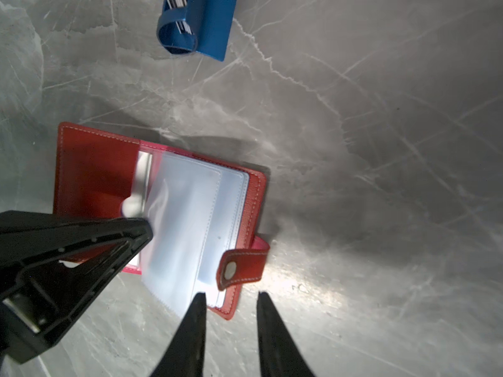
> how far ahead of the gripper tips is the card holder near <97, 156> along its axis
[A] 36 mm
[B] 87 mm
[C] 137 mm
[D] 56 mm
[B] 87 mm
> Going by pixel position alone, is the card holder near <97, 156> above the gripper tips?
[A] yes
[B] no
[A] yes
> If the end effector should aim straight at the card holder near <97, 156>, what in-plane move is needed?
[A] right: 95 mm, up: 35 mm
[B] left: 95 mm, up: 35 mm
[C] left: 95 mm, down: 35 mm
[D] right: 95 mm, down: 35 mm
[B] left: 95 mm, up: 35 mm
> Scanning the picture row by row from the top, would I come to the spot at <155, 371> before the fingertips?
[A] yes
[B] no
[B] no
